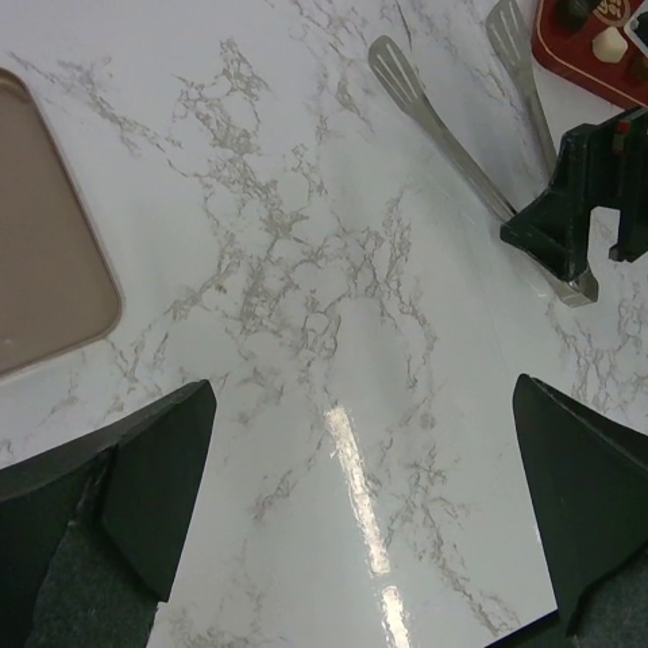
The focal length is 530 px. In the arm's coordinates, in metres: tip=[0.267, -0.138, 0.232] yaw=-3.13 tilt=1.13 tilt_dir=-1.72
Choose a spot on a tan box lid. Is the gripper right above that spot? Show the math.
Tan box lid: at (7, 230)
Where the gripper would land: (260, 423)
Error right in the image ≈ -0.160 m
Error up in the image ≈ 0.116 m
Image right, in the arm's axes = (cos(yaw), sin(yaw)) = (cos(-3.13), sin(-3.13)) = (-1.000, -0.012)
Image up, in the arm's axes = (-sin(yaw), cos(yaw)) = (0.012, -1.000)
Move = error right × image right + error up × image up = -0.160 × (-1.000, -0.012) + 0.116 × (0.012, -1.000) = (0.161, -0.114) m
New position = tip + move = (0.267, -0.138) + (0.161, -0.114) = (0.428, -0.252) m
Length of the move = √(0.161² + (-0.114)²) = 0.197 m
Lined up (within 0.02 m)? 0.197 ≥ 0.02, so no
